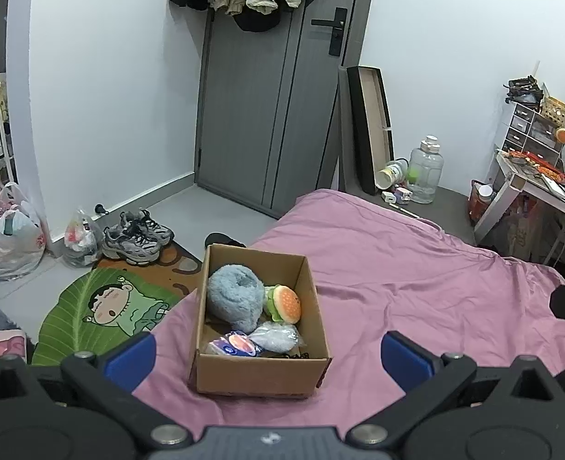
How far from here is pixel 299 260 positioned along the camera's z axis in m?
0.542

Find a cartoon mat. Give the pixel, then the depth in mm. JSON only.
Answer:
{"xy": [108, 310], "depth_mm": 1047}

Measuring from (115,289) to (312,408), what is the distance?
0.968 metres

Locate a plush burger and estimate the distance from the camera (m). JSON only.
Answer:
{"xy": [285, 304], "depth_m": 0.496}

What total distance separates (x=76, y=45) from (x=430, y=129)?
4.573ft

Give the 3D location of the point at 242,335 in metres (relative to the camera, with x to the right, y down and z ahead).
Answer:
(-0.056, 0.148, 0.463)

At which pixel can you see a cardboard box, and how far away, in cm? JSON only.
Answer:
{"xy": [258, 376], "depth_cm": 37.9}

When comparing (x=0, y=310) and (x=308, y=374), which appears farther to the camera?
(x=0, y=310)

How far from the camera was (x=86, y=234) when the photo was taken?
1.165 metres

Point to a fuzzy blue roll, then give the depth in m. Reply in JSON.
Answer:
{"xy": [236, 296], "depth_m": 0.463}

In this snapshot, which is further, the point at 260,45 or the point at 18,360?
the point at 260,45

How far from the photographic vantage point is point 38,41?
2.652ft

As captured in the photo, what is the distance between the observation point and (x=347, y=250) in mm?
725

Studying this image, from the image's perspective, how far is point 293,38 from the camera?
1341 mm

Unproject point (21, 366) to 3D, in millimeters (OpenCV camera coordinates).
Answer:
(-70, 35, 67)

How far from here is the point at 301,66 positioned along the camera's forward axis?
1386 millimetres

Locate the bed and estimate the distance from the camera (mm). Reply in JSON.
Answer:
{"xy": [435, 277], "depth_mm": 668}

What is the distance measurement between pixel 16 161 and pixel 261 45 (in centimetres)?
117.9

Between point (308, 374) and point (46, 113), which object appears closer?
point (308, 374)

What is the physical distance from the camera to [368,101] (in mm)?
1153

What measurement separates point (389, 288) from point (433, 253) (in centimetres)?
20.1

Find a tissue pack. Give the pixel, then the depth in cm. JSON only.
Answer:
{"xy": [235, 345], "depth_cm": 43.0}

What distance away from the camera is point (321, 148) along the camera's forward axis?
150.6 centimetres
